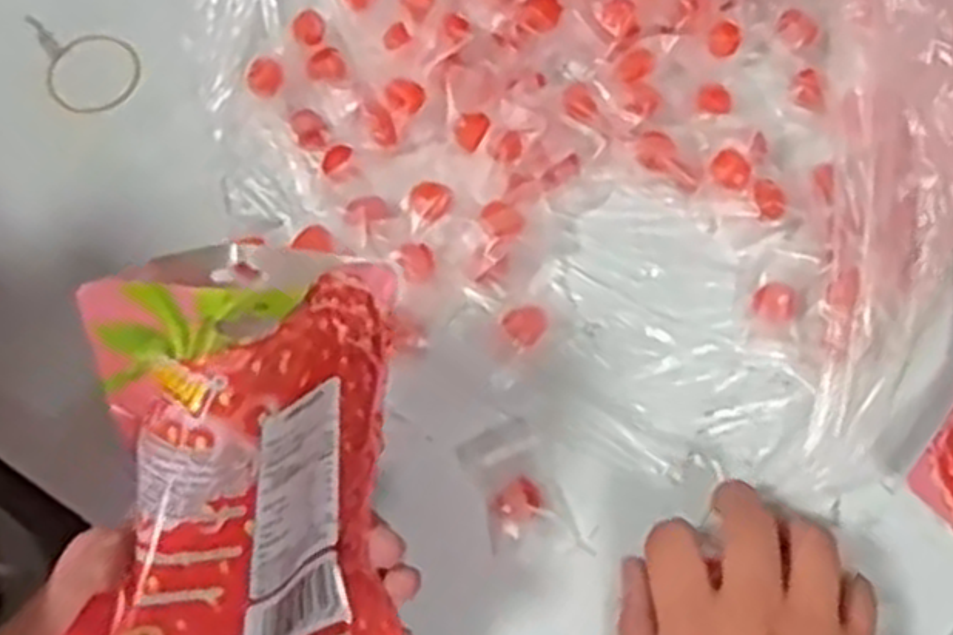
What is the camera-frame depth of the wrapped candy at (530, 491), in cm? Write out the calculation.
Edges: (517, 416), (577, 547)
Real span across the view ~ 6.5 cm
Apparent span = sqrt((577 - 517)**2 + (547 - 416)**2) = 144 px
Focal length ~ 1080 px
Distance from the camera = focal length * real span / apparent span = 1080 * 6.5 / 144 = 48.8 cm
